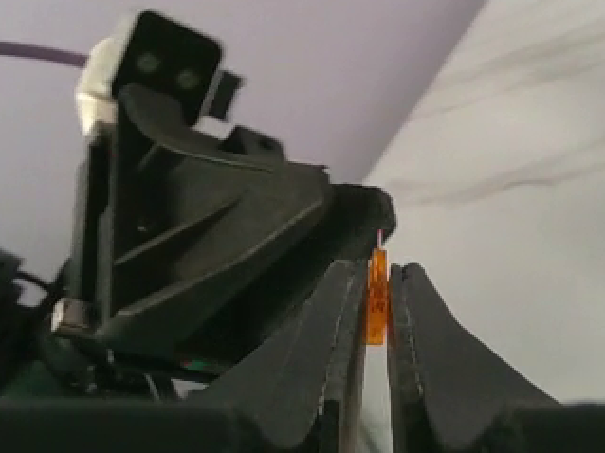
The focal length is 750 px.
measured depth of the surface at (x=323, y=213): 18.6 centimetres
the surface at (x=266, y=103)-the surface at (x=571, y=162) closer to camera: the surface at (x=571, y=162)
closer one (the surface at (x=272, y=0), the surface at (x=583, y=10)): the surface at (x=583, y=10)
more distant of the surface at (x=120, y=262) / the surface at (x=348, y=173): the surface at (x=348, y=173)
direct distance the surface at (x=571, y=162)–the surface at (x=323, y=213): 34.2 centimetres
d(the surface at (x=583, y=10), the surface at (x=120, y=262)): 46.5 centimetres
